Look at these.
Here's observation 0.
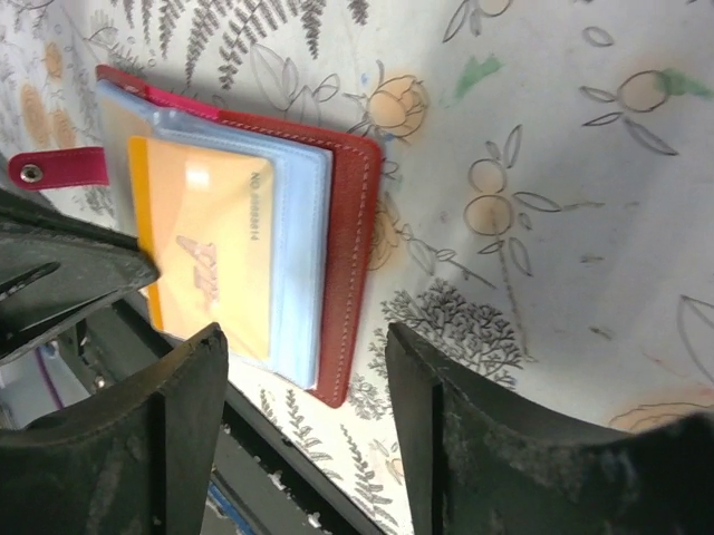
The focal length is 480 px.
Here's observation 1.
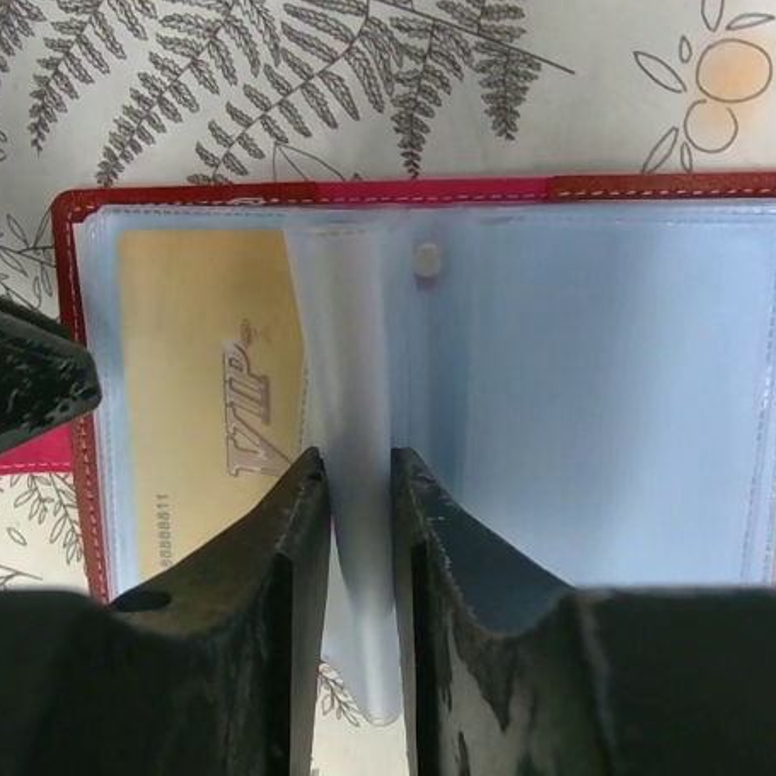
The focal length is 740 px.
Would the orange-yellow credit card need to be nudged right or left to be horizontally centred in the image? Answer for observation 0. Right
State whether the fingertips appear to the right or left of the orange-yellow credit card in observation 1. Right
